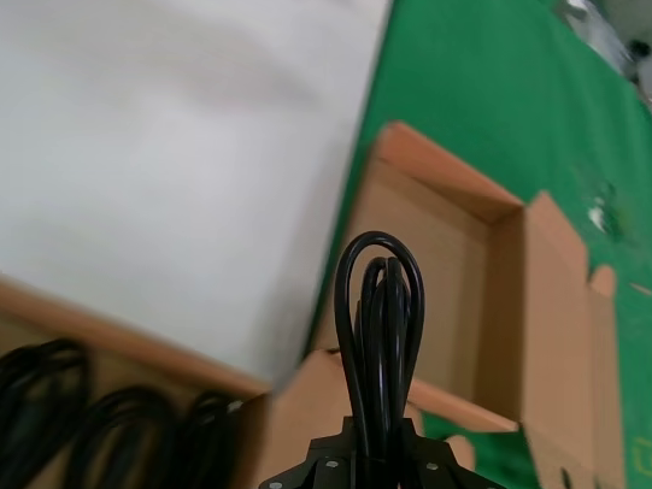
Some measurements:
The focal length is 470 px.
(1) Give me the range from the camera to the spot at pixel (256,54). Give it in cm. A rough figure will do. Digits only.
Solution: 46
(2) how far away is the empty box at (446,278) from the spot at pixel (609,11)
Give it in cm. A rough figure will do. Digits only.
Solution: 373
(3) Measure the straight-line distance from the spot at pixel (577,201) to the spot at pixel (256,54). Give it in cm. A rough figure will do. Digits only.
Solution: 49
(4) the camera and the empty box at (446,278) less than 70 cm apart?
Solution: yes
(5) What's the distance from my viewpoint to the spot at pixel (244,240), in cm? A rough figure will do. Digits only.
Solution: 38
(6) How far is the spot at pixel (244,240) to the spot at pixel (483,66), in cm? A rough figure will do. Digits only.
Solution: 49
